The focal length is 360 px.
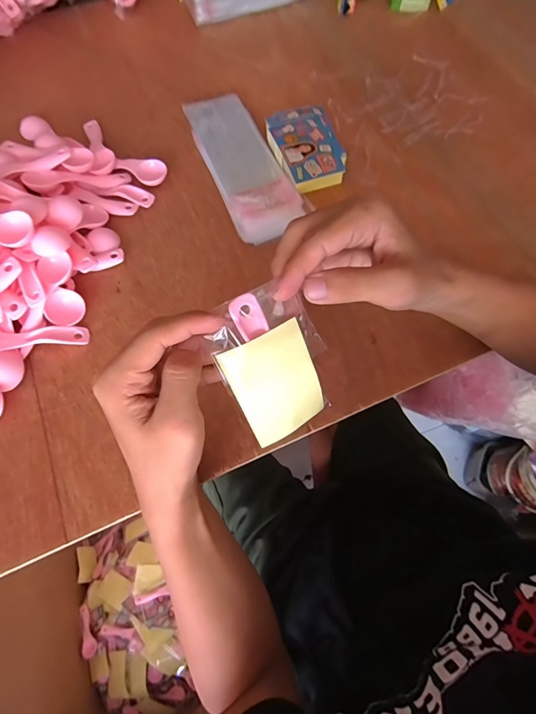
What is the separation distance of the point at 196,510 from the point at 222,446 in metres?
0.072

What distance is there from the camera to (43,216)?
14.41 inches

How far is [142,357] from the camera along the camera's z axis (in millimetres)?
202

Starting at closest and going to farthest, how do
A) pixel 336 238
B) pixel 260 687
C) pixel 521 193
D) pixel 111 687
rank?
1. pixel 336 238
2. pixel 260 687
3. pixel 521 193
4. pixel 111 687

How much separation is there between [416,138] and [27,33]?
2.103 ft

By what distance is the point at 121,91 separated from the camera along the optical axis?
51.9cm

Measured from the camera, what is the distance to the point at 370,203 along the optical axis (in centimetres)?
21.9

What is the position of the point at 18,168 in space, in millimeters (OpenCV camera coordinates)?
(-272, -206, 396)

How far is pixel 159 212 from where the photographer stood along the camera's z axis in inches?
16.78

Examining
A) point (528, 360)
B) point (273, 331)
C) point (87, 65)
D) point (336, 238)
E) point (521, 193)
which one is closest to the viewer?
point (336, 238)

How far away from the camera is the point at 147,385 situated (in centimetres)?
21.1

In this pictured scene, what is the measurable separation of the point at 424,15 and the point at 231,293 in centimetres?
61.2

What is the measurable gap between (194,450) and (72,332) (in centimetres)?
22.4

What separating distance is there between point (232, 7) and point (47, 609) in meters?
1.261

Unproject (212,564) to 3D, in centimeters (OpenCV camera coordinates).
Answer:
(-4.1, 15.2, 26.6)

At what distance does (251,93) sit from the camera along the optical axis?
1.671 feet

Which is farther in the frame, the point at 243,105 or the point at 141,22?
the point at 141,22

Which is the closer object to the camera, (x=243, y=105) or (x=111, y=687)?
(x=243, y=105)

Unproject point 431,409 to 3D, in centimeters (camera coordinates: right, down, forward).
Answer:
(30.2, 9.7, 67.3)

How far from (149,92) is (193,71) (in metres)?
0.074

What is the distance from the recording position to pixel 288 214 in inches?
16.04

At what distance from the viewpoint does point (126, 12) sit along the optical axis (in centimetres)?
59.7

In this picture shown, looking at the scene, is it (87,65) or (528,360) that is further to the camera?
(87,65)
